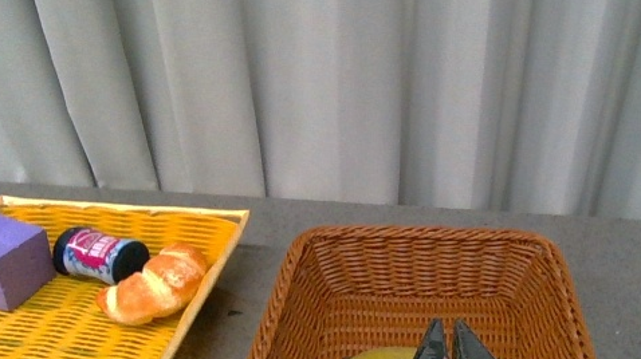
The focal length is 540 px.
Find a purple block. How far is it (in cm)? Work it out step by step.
Pixel: (6, 259)
Edge pixels: (7, 217), (7, 310)
Apparent span = 310 - 217 = 93 px
Real span ≈ 8.8 cm
Depth = focal length * real span / apparent span = 540 * 8.8 / 93 = 51.1 cm
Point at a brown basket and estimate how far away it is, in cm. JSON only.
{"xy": [357, 290], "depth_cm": 50.9}
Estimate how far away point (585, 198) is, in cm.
68.3
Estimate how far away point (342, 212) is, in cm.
66.6
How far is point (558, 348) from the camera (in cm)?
39.9
